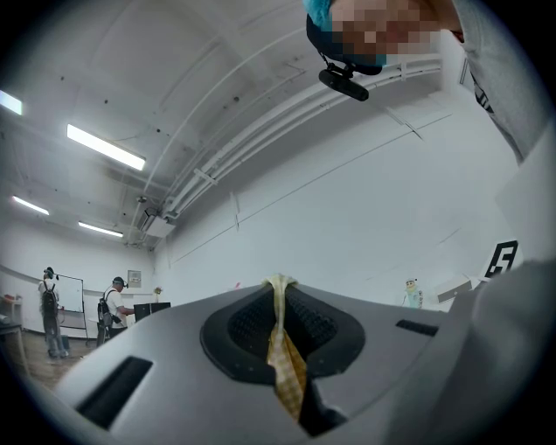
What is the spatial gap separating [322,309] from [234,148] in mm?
1730

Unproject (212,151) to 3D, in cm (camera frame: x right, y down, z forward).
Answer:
(-113.7, -124.1, 200.7)

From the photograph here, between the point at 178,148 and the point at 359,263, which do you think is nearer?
the point at 359,263

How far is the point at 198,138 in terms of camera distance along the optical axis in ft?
5.909

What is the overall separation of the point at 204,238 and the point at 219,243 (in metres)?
0.484

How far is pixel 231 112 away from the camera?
1688mm

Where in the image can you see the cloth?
(284, 366)

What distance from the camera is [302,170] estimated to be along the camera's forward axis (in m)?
1.500

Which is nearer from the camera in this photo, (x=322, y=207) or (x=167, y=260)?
(x=322, y=207)

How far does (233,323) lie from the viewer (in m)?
0.070

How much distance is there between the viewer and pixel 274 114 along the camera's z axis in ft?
3.686

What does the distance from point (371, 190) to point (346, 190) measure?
0.239 m

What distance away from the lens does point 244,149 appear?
1.416m

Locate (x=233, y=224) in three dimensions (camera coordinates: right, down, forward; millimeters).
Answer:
(-624, 25, 1815)

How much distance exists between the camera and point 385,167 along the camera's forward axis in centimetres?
103.1

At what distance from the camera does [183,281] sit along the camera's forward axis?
2214 millimetres

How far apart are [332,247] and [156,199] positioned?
3.361 m
